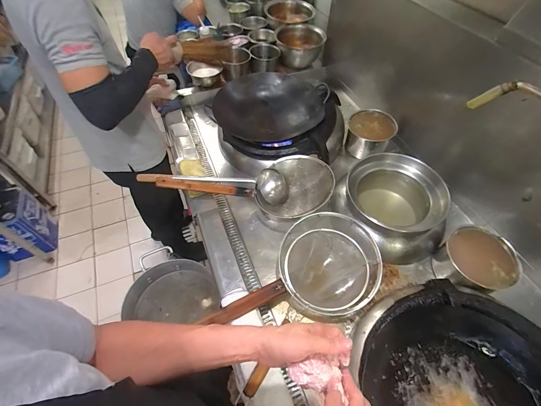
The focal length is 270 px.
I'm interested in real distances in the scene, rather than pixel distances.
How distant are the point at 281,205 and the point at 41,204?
1.56 m

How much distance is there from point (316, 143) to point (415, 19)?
62.6cm

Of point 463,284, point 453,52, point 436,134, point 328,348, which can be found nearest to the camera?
point 328,348

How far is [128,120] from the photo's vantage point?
0.91 m

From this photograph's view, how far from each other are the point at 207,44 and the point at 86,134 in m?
0.55

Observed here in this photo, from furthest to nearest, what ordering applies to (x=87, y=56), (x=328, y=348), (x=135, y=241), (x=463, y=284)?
(x=135, y=241) → (x=463, y=284) → (x=87, y=56) → (x=328, y=348)

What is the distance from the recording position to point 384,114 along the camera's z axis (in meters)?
1.11

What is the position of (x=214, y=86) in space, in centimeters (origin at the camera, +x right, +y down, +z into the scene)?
(-27.2, -56.5, 133.3)

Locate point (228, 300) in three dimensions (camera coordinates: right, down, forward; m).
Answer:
(-0.110, 0.256, 0.723)

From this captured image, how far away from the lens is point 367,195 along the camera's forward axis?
1016 mm

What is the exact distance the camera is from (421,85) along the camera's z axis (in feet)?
3.93

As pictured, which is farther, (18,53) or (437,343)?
(18,53)

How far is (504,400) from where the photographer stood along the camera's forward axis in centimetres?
59.9

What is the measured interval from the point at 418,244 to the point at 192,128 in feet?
3.30

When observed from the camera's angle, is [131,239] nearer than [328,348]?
No

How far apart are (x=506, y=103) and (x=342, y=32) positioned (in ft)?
2.48

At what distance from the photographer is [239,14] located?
1.51 metres

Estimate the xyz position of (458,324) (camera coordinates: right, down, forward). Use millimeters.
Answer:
(437, 281, 639)

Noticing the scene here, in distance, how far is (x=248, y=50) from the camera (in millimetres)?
1324

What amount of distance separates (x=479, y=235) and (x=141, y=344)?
35.34 inches

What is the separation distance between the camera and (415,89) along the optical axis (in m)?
1.22

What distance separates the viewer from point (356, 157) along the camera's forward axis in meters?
1.18
